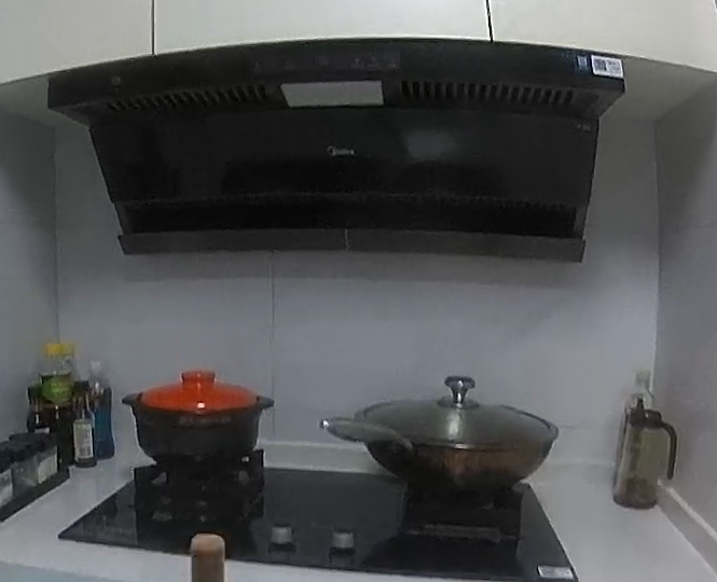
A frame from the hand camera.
Question: Along the viewing direction, how far away is point <101, 132> in centimetres?
Answer: 109.0 cm

Question: If I'm looking through this camera, how far away is point <431, 439> in centimetres?
Answer: 89.4 cm

Question: Say whether point <237, 112> is located less than 200 cm from the camera that shot this. Answer yes or no.
Answer: Yes

Question: what is distance of point <9, 9> to the camera
Use centimetres.
Answer: 94.6 cm

